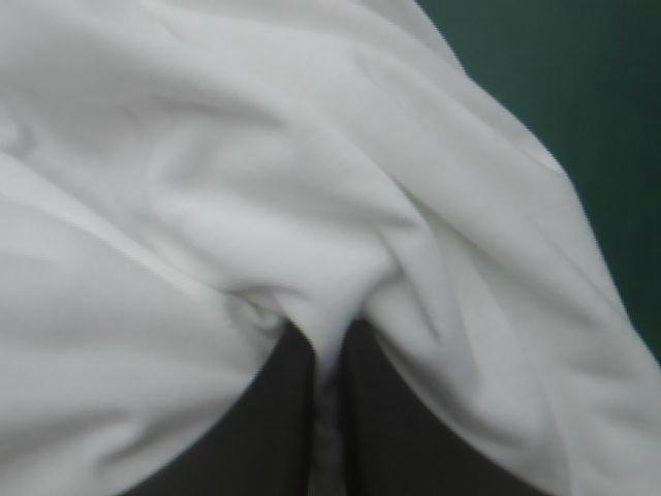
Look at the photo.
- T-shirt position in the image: <310, 206>
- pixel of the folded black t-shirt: Not in frame.
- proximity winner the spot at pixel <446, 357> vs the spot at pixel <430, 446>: The spot at pixel <430, 446>.
